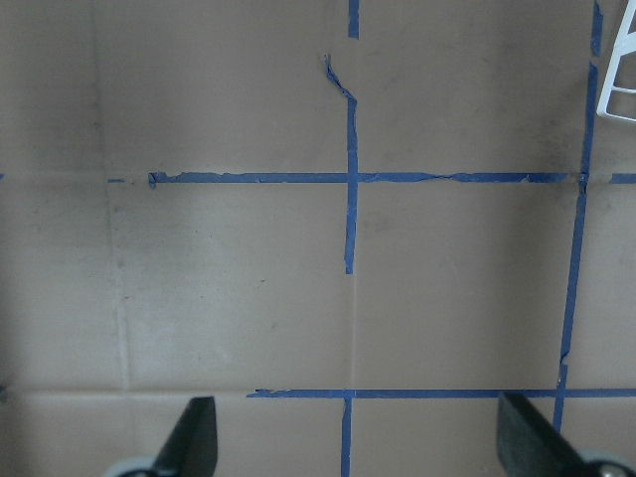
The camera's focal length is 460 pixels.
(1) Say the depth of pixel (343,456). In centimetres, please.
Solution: Approx. 52.6 cm
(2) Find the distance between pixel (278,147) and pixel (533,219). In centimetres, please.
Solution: Approx. 27.4 cm
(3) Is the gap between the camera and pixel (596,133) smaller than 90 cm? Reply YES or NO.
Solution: YES
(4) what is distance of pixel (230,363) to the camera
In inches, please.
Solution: Approx. 19.9 in
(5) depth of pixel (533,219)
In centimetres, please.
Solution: Approx. 47.8 cm
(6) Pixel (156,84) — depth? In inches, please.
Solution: Approx. 17.8 in
